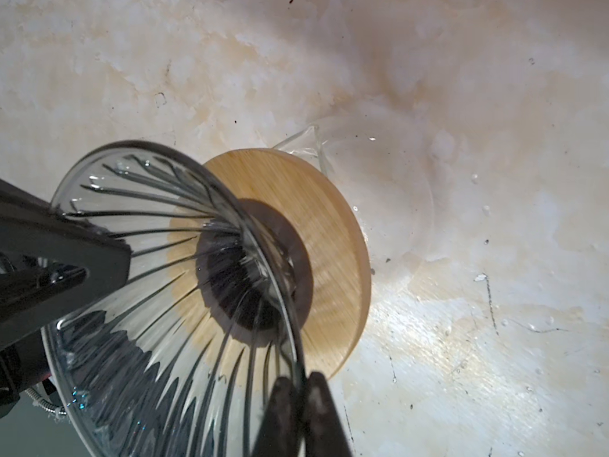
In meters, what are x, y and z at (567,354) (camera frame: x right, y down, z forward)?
(0.148, 0.064, 0.233)

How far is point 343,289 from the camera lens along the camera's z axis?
0.506 ft

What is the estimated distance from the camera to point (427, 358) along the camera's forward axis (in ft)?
0.892

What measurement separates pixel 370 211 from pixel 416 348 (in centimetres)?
9.0

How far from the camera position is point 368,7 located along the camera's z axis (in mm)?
241

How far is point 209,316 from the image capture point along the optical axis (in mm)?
169

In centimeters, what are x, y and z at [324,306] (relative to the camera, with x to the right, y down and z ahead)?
(0.8, 2.7, 15.8)

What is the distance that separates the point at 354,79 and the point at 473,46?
75 mm

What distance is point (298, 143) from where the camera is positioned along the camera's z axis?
283 mm

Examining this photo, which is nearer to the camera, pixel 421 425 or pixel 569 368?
pixel 569 368

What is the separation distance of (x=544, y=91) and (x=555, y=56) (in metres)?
0.018

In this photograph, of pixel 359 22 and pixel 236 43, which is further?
pixel 236 43

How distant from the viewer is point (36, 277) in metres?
0.143

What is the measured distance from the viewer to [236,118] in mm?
304

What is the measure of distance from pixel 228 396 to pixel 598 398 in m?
0.207

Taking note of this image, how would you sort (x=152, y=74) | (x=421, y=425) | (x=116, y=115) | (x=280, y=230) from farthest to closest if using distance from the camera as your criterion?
(x=116, y=115) → (x=152, y=74) → (x=421, y=425) → (x=280, y=230)

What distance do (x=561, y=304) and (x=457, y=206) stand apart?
0.242 ft

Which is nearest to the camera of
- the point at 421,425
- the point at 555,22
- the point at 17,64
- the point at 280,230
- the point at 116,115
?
the point at 280,230

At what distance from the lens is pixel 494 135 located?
22.5 cm

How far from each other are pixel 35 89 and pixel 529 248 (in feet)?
1.624

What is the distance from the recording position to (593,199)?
0.211 meters

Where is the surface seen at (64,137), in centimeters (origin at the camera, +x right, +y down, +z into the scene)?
(-25.8, -9.3, 40.8)

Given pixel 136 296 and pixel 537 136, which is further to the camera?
pixel 537 136
